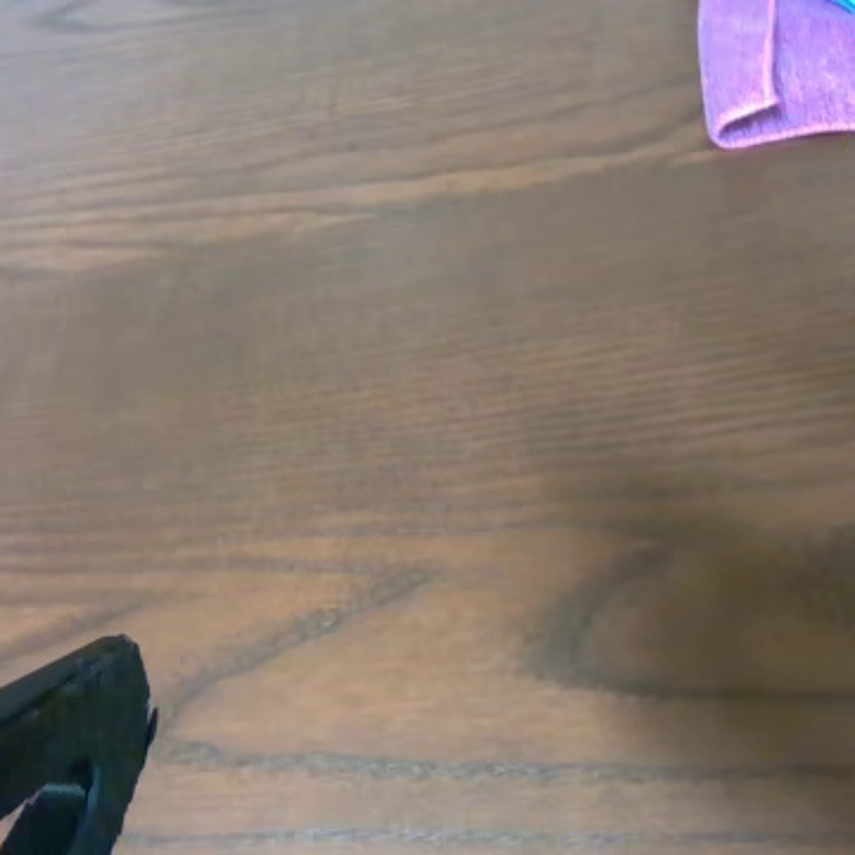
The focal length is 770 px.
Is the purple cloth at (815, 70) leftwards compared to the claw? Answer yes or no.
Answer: no
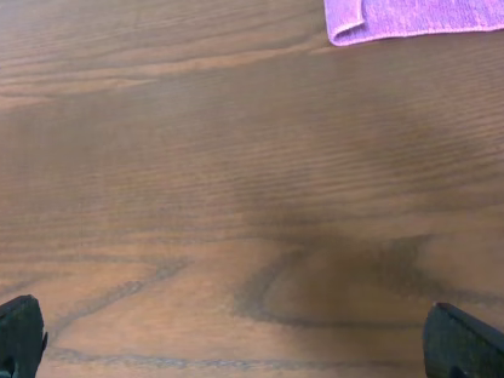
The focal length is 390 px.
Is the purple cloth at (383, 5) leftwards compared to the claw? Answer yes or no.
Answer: no
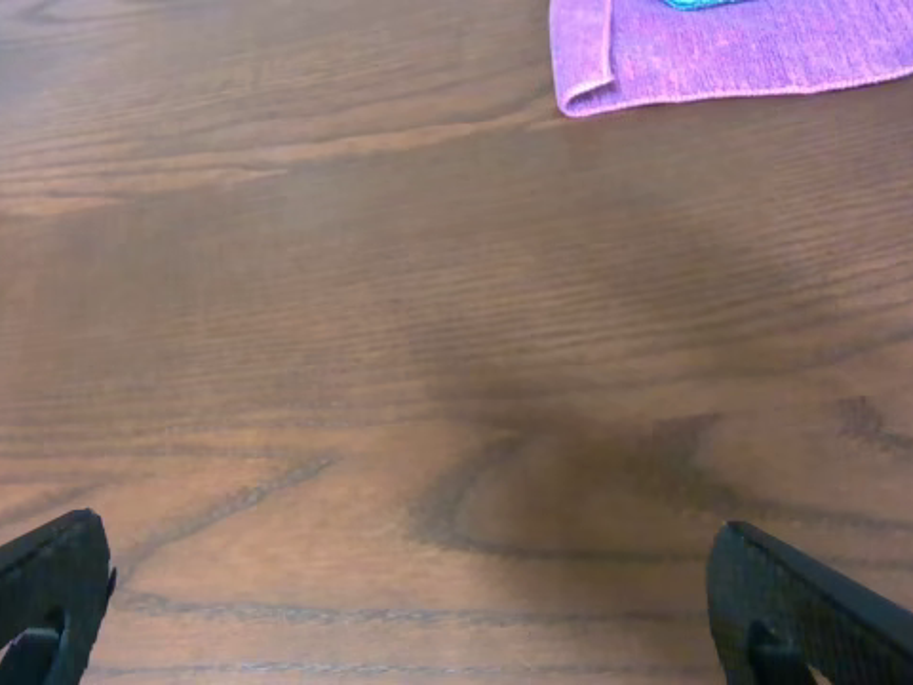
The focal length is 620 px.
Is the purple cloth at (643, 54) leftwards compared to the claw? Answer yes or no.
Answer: no
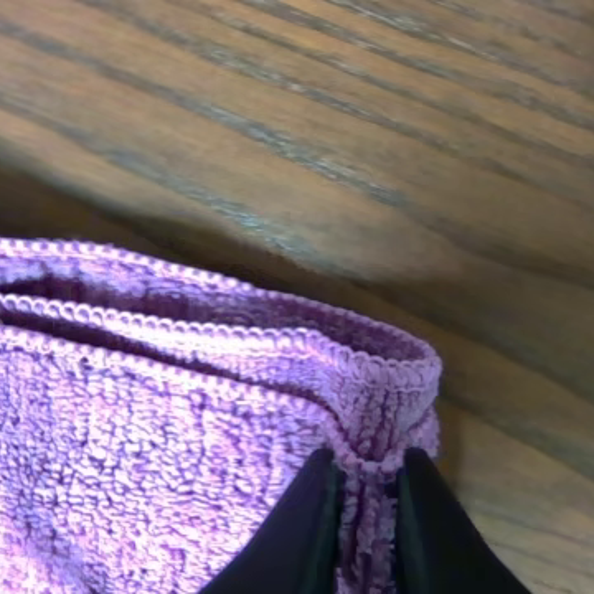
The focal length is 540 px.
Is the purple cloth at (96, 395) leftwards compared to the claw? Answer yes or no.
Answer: yes
